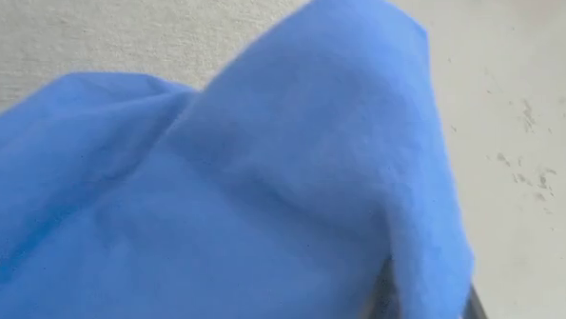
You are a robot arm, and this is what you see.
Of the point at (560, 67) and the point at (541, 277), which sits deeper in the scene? point at (560, 67)
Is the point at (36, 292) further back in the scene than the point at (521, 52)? no
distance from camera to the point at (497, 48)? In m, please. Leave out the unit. 1.023
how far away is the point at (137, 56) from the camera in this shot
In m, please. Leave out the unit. 0.252
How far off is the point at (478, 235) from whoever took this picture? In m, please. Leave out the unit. 0.717
